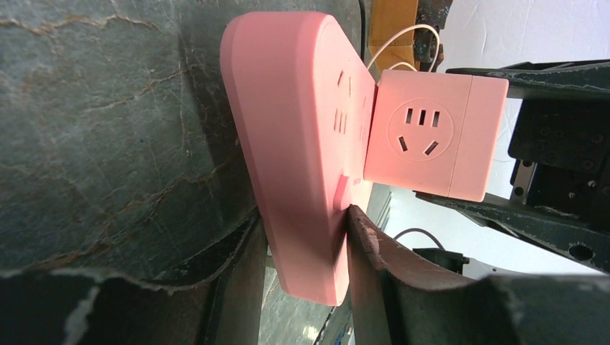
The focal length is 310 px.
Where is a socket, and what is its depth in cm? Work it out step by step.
Location: (437, 116)
Opposite edges: (425, 192), (445, 74)
Size in pixels = sqrt((445 - 425)^2 + (192 - 74)^2) = 120 px
Physical size: about 5.8 cm
Depth = focal length * physical size / size in pixels = 310 * 5.8 / 120 = 15.0 cm
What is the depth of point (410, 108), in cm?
15.5
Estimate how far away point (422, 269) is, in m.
0.07
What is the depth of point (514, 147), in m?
0.20
